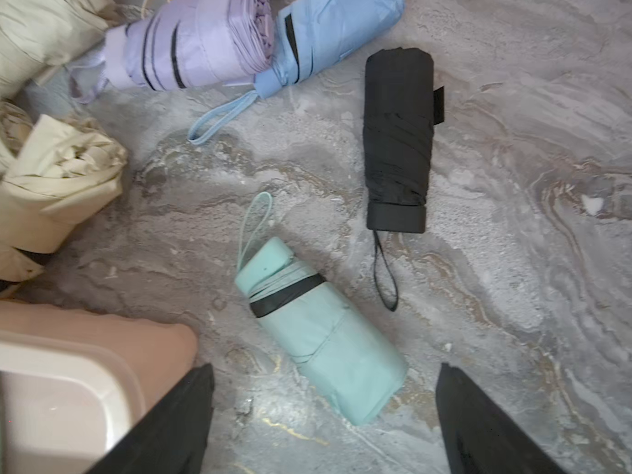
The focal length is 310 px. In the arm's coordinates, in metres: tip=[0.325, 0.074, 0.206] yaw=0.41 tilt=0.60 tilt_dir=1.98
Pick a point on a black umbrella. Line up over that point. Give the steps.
Black umbrella: at (404, 103)
Spot straight below the gripper: (328, 302)
Offset right in the picture ≈ 0.066 m
Offset up in the picture ≈ 0.162 m
Picture right, in the arm's axes = (cos(yaw), sin(yaw)) = (cos(0.41), sin(0.41)) = (0.917, 0.399)
Picture up, in the arm's axes = (-sin(yaw), cos(yaw)) = (-0.399, 0.917)
Move = offset right × picture right + offset up × picture up = 0.066 × (0.917, 0.399) + 0.162 × (-0.399, 0.917) = (-0.004, 0.175) m
Goal = tip + move = (0.325, 0.074) + (-0.004, 0.175) = (0.321, 0.249) m
Distance to move = √((-0.004)² + 0.175²) = 0.175 m
Lined up before moving (within 0.02 m)? 0.175 ≥ 0.02, so no
